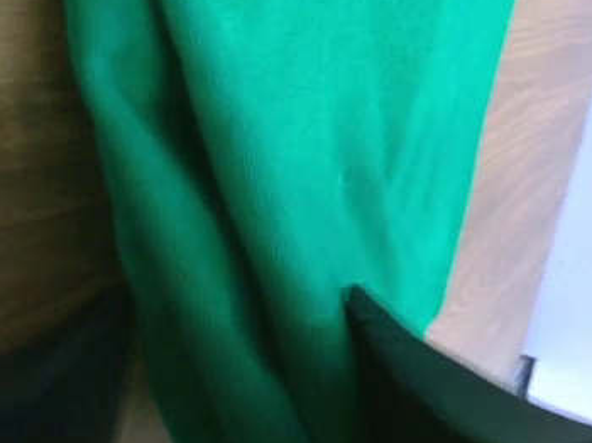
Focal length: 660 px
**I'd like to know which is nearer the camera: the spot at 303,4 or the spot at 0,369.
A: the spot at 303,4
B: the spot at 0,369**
B: the spot at 0,369

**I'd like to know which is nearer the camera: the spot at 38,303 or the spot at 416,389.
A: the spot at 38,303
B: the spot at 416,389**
B: the spot at 416,389

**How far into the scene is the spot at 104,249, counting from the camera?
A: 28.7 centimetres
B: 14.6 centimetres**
B: 14.6 centimetres

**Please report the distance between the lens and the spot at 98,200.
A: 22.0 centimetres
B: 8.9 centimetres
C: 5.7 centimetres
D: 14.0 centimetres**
D: 14.0 centimetres

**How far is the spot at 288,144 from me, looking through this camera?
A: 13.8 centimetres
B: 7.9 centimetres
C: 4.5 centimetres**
A: 13.8 centimetres

